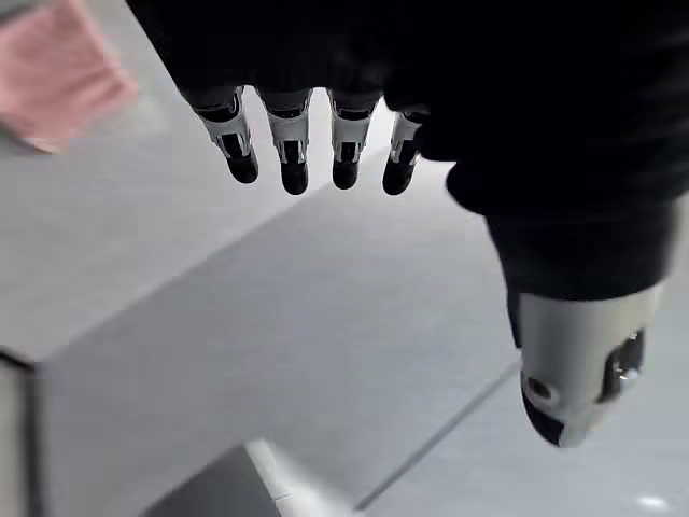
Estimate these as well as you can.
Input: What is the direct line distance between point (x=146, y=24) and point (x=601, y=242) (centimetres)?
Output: 10.3
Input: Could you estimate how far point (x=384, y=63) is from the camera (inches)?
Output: 2.3
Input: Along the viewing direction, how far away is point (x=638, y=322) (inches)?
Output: 3.0
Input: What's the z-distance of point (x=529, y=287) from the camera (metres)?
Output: 0.080
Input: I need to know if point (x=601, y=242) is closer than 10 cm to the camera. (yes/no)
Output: yes
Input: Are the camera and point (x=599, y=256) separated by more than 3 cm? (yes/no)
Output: yes
